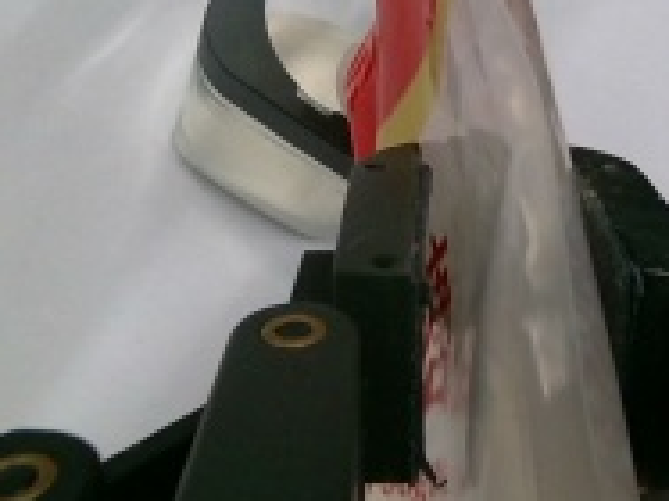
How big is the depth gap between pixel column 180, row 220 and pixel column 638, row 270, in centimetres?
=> About 19.4 centimeters.
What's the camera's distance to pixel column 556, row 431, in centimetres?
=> About 7.2 centimeters.
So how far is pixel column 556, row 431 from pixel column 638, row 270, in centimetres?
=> About 1.8 centimeters.
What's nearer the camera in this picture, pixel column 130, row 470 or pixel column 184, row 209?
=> Pixel column 130, row 470.
